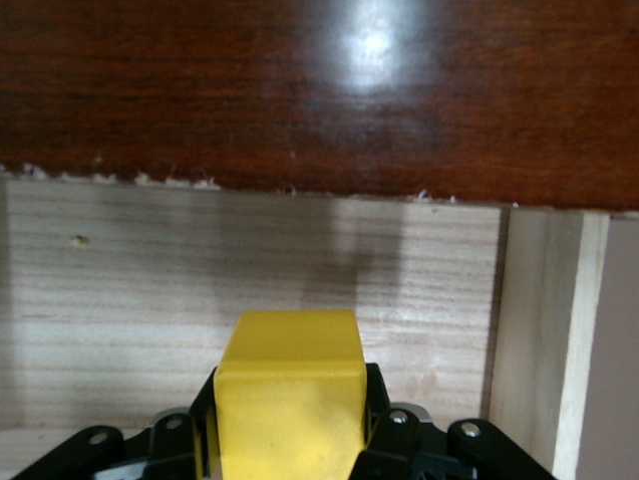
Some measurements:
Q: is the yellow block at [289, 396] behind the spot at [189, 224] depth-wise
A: No.
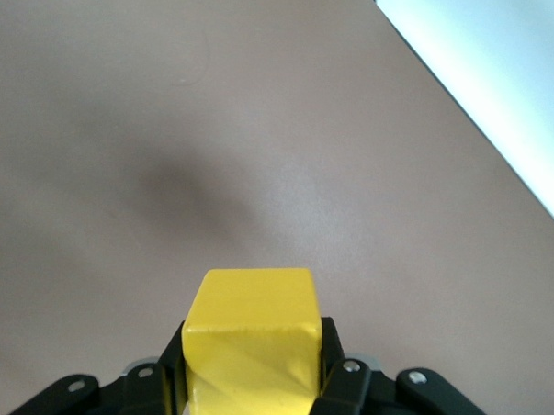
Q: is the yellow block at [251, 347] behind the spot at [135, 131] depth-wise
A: No.
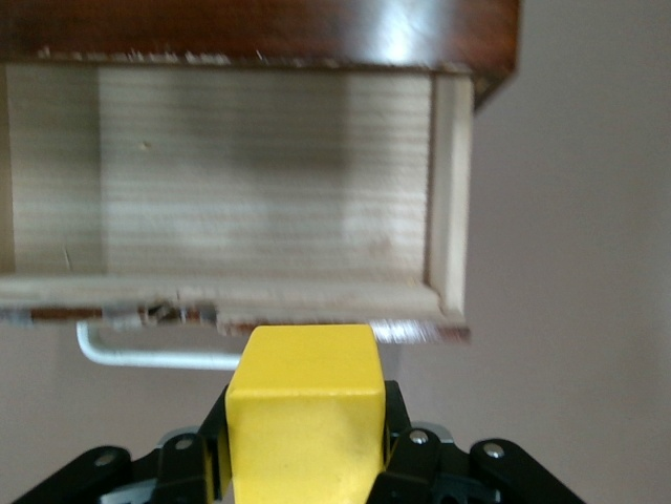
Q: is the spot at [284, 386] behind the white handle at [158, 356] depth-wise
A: No.
